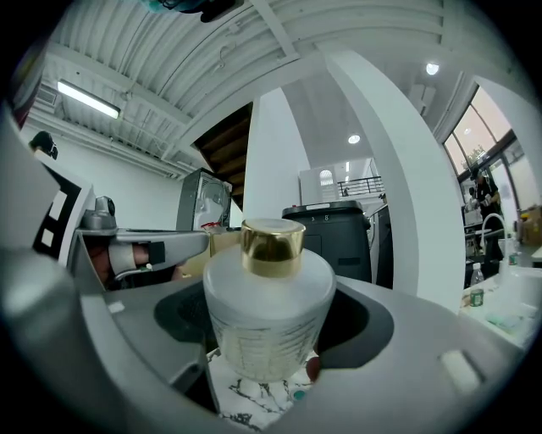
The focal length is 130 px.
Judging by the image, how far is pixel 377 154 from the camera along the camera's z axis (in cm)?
49.2

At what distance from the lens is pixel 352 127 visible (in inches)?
145.75

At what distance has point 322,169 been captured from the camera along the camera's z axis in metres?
1.747

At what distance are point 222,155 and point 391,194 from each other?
2.245 metres

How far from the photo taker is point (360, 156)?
443.8 cm

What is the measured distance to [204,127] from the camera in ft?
4.827

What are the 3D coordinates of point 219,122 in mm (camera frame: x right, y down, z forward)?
(-803, -1429, 1689)

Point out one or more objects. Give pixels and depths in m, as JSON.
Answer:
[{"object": "gold cap", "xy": [273, 246], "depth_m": 0.067}, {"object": "frosted round bottle", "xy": [268, 310], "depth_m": 0.057}]

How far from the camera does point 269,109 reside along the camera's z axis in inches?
50.37

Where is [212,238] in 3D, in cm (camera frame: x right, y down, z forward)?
(-33.3, 13.7, 68.5)

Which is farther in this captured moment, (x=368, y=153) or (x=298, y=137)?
(x=368, y=153)

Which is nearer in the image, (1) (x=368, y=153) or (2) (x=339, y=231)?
(2) (x=339, y=231)

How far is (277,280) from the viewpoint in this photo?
0.227 ft

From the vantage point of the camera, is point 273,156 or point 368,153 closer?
point 273,156

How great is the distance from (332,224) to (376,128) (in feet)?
1.691

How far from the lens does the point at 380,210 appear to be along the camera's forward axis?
2.554ft

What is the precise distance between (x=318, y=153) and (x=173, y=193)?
5.340 m

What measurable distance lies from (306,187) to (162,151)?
9.454ft
